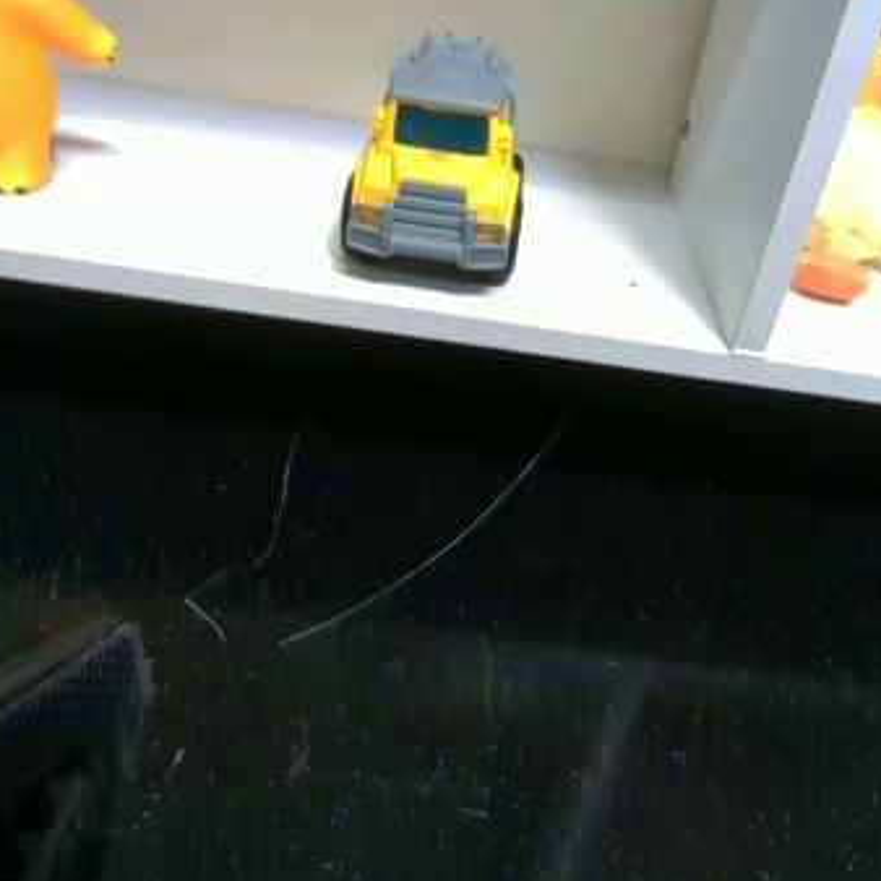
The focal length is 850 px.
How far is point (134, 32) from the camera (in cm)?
42.3
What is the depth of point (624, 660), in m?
0.30
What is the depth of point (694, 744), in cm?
27.3
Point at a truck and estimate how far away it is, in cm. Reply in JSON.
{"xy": [433, 188], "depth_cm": 27.9}
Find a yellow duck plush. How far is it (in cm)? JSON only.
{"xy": [879, 202], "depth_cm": 34.6}
